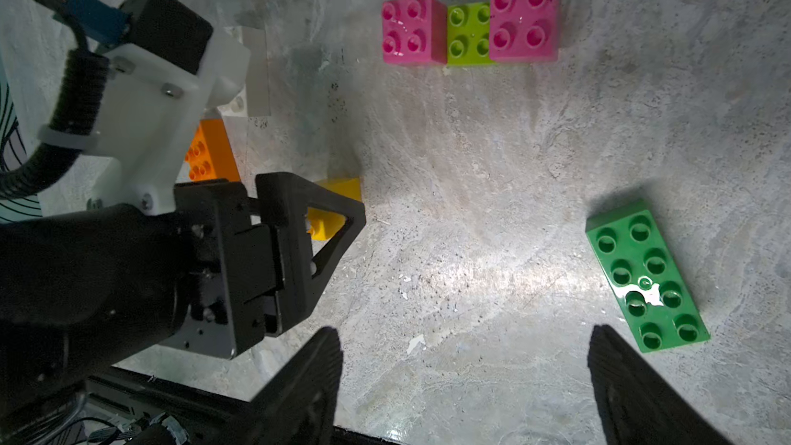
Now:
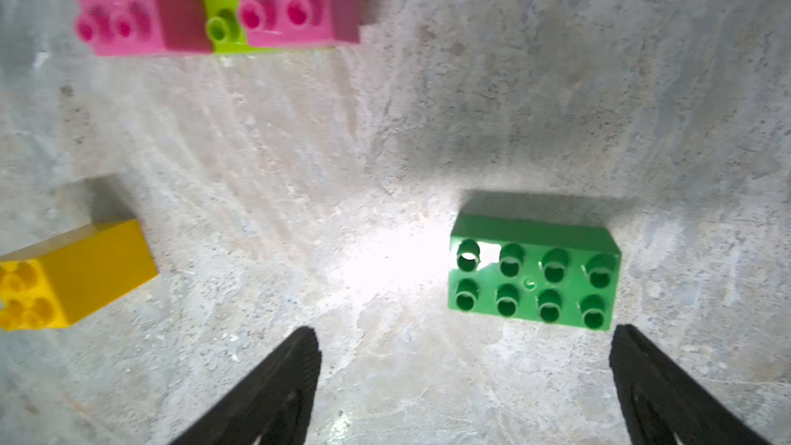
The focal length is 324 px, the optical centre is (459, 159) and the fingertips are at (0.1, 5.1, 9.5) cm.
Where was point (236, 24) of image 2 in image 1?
[471, 45]
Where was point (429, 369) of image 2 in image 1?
[566, 332]
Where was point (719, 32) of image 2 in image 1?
out of view
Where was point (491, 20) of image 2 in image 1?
[662, 47]
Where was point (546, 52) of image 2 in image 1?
[708, 73]
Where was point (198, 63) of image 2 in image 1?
[426, 72]
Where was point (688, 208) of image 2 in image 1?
out of view
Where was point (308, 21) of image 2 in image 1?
[541, 43]
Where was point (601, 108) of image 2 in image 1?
[757, 120]
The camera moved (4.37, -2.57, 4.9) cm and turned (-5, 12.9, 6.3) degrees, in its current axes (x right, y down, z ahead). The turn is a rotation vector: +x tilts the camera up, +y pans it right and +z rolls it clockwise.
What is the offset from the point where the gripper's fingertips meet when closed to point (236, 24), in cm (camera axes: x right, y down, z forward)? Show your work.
In image 1: (471, 45)
Lens distortion: small
Corrected for the turn = (471, 45) rotated by (5, -12.9, -6.3) degrees = (381, 13)
Shift in x = 381 - 236 = 145 px
Pixels from centre = 381 - 459 = -78 px
Depth = (focal length × move right - pixels from centre × move ahead) / shift = (324 × 4.37 - (-78) × 4.9) / 145 = (1415.88 - (-382.2)) / 145 = 1798.08 / 145 = 12.4 cm
Right of the camera ≈ -8.6 cm
Down from the camera ≈ -4.9 cm
From the fingertips = (right, down, depth) - fingertips = (-8.6, -4.9, 12.4) - (0.1, 5.1, 9.5) = (-8.7, -10.0, 2.9) cm
Between the fingers? no
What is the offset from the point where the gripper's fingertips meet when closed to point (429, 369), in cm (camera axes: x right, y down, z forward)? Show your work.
In image 1: (566, 332)
Lens distortion: small
Corrected for the turn = (566, 332) rotated by (5, -12.9, -6.3) degrees = (502, 282)
Shift in y = 282 - 369 = -87 px
Pixels from centre = 282 - 159 = 123 px
Depth = (focal length × move down - pixels from centre × move ahead) / shift = (324 × (-2.57) - 123 × 4.9) / (-87) = (-832.68 - 602.7) / (-87) = -1435.38 / (-87) = 16.5 cm
Right of the camera ≈ -1.5 cm
Down from the camera ≈ 9.9 cm
From the fingertips = (right, down, depth) - fingertips = (-1.5, 9.9, 16.5) - (0.1, 5.1, 9.5) = (-1.6, 4.8, 7.0) cm
Between the fingers? no
